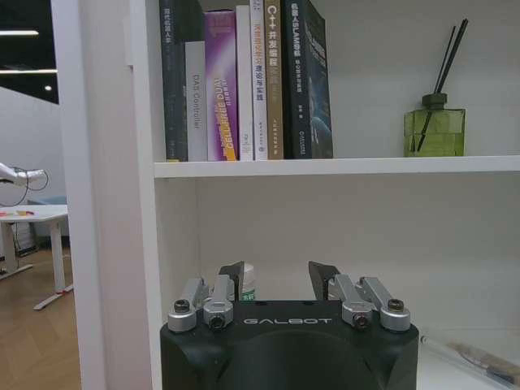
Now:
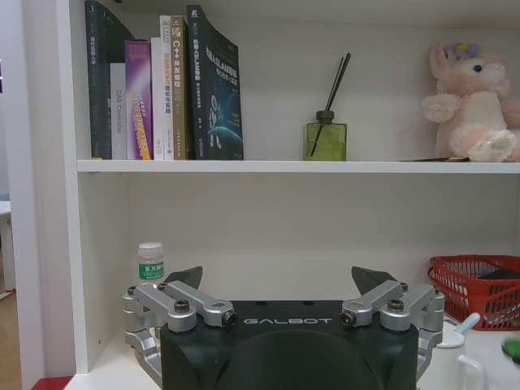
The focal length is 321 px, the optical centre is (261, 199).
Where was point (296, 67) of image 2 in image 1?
[395, 41]
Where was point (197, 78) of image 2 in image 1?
[297, 54]
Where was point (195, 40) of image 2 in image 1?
[293, 4]
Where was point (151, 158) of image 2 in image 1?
[236, 159]
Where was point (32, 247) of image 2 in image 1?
[92, 263]
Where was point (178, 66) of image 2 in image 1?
[274, 38]
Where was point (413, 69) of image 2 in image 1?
out of view
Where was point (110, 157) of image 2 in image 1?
[186, 158]
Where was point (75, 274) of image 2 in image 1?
[153, 306]
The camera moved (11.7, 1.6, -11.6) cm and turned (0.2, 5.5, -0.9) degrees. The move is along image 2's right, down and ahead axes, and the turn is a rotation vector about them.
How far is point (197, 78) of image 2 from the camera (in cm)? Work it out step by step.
Same point in image 1: (297, 54)
Lens distortion: small
Without the rotation = (297, 54) rotated by (-0.2, -5.5, 0.9) degrees = (268, 57)
Shift in x = 268 - 197 = 71 px
Pixels from centre = 268 - 261 = 7 px
Depth = (focal length · move right - pixels from centre · move ahead) / shift = (321 · 11.7 - 7 · (-11.6)) / 71 = (3755.7 - (-81.2)) / 71 = 3836.9 / 71 = 54.0 cm
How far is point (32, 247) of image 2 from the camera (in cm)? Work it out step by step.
Same point in image 1: (92, 263)
Lens distortion: small
Without the rotation = (92, 263) rotated by (-0.2, -5.5, 0.9) degrees = (49, 265)
Shift in y = 265 - 247 = 18 px
Pixels from centre = 265 - 199 = 66 px
Depth = (focal length · move down - pixels from centre · move ahead) / shift = (321 · 1.6 - 66 · (-11.6)) / 18 = (513.6 - (-765.6)) / 18 = 1279.2 / 18 = 71.1 cm
